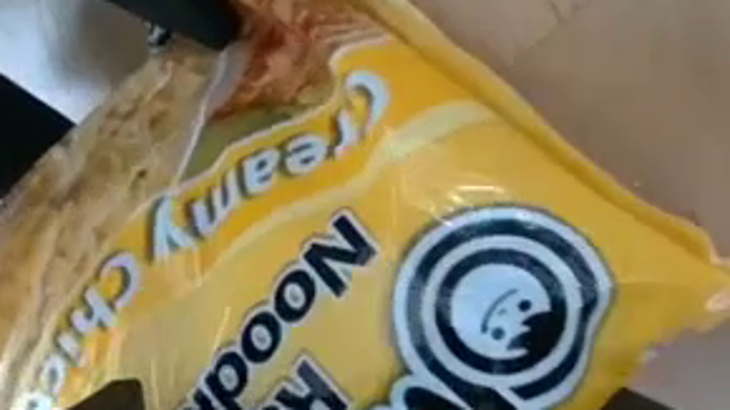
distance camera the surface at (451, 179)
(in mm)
95 mm
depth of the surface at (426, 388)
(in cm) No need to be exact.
9 cm
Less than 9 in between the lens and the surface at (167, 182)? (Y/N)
Y
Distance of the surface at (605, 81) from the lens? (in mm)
111 mm
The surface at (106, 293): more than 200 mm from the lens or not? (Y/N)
N
